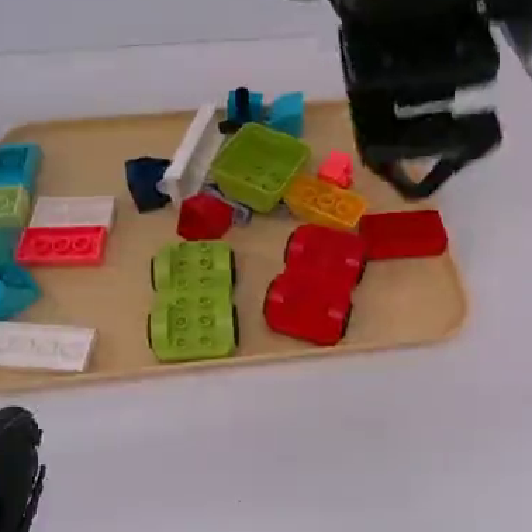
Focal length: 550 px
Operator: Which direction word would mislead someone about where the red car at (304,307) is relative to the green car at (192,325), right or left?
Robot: left
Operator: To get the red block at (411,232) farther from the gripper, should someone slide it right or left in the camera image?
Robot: right
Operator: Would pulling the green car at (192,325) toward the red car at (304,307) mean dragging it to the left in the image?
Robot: no
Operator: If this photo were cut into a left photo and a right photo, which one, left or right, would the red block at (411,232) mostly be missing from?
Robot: left
